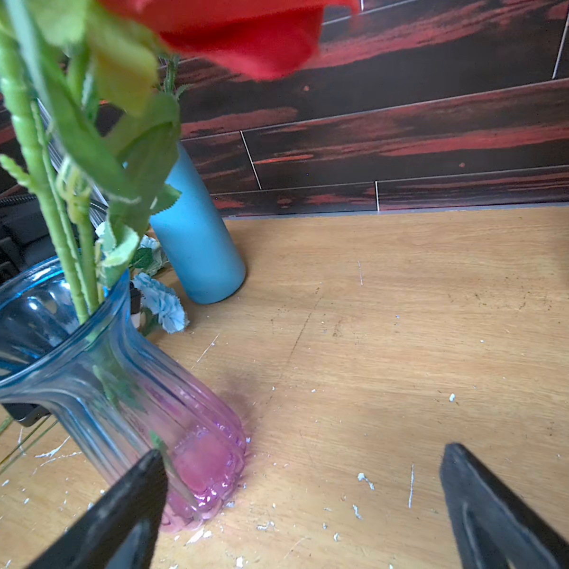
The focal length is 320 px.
<question>If the gripper sweeps from the far right of the camera view to the far left, does it pass the blue vase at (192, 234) before or after passing its current position?</question>
<answer>After</answer>
<question>If someone crossed the blue flower at (157, 297) over to the gripper's opposite side, would it move left or right as seen by the camera?</question>
<answer>Right</answer>
